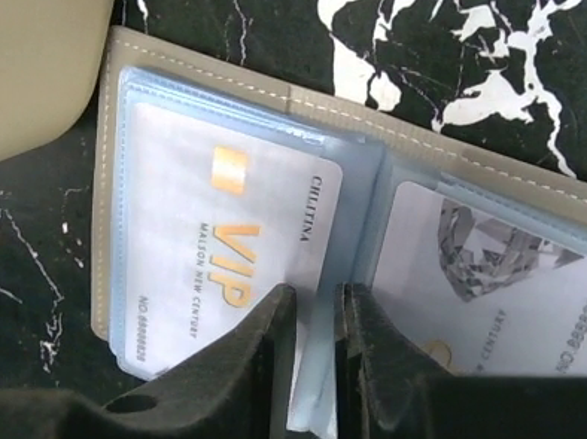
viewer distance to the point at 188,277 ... 16 cm
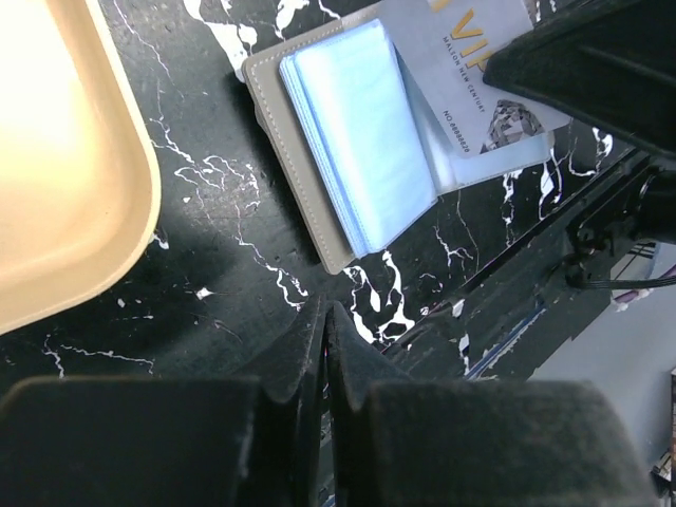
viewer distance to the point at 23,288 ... 14 cm
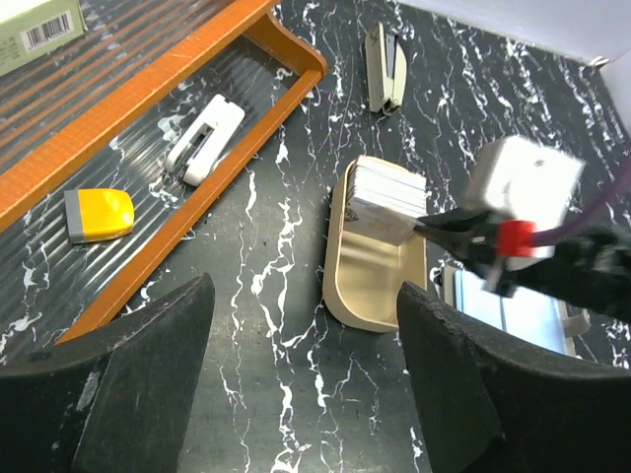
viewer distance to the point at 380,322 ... 37 cm
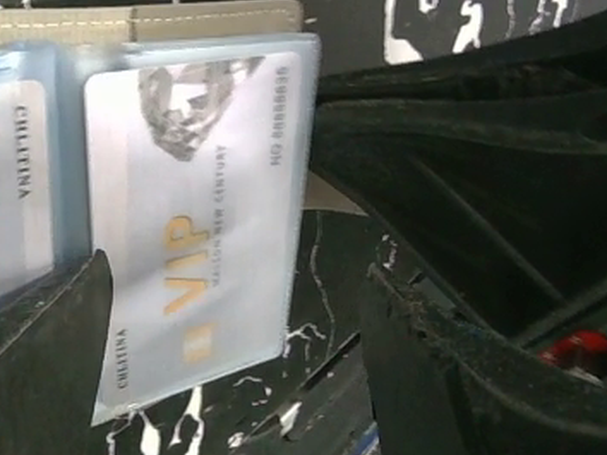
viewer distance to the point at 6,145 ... 12 cm
